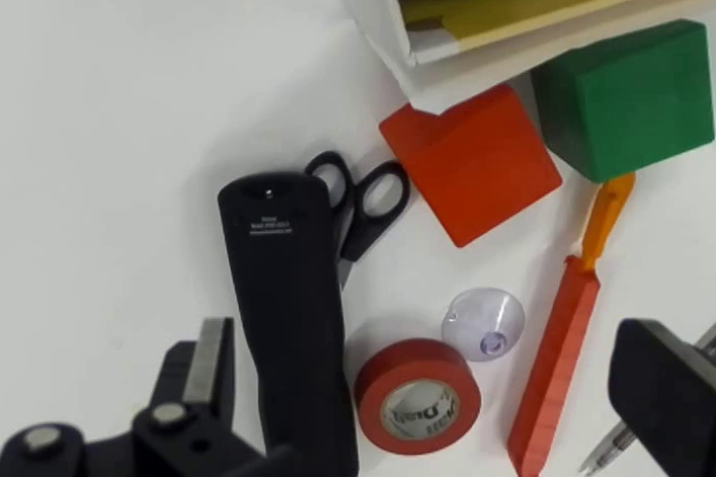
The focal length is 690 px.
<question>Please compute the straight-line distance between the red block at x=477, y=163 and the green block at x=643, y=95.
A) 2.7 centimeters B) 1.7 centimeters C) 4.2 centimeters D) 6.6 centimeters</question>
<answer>D)</answer>
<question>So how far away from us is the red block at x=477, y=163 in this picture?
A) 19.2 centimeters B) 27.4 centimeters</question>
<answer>B)</answer>
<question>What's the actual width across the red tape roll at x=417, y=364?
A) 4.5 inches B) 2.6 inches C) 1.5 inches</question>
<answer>B)</answer>
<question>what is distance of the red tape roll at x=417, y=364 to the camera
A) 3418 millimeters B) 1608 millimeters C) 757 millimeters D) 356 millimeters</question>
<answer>D)</answer>
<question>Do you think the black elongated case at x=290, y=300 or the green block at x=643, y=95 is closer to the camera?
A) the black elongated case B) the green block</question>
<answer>B)</answer>
